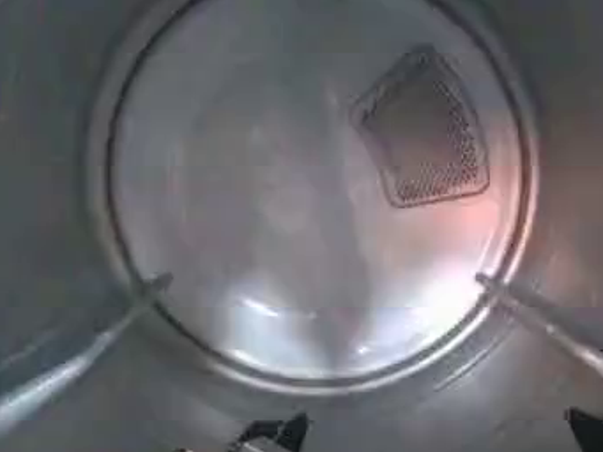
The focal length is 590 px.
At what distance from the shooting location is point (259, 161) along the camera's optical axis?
873mm

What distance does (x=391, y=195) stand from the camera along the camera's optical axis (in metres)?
0.877

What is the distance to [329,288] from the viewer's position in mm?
900

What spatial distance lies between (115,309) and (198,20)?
389 millimetres

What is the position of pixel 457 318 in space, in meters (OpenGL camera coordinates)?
(0.242, -0.144, -0.877)

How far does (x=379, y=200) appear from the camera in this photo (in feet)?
2.887

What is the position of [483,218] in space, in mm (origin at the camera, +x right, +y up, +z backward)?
(280, 12, -865)

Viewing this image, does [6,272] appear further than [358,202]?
No

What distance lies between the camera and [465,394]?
0.760 m

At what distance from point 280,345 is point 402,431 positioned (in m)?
0.235

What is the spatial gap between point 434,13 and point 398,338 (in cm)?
48.1

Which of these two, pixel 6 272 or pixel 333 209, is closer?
pixel 6 272

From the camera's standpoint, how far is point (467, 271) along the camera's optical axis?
0.876m

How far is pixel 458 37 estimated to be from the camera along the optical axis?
2.651 feet

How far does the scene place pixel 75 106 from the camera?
730 mm

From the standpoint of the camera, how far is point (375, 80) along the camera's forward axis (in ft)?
2.760

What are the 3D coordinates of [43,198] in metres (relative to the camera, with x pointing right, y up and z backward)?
(-0.273, 0.029, -0.689)

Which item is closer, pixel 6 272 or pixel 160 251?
pixel 6 272

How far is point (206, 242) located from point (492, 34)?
19.85 inches

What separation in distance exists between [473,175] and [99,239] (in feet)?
1.726

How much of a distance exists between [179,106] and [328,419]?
475 millimetres
